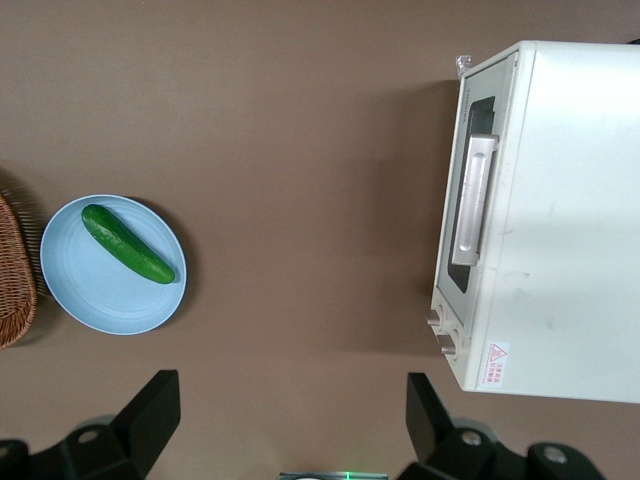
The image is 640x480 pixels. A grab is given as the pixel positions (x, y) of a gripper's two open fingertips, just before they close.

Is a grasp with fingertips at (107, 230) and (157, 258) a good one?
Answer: No

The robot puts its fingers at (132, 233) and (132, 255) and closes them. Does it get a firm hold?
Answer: No

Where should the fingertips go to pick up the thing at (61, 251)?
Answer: [[118, 264], [147, 225]]

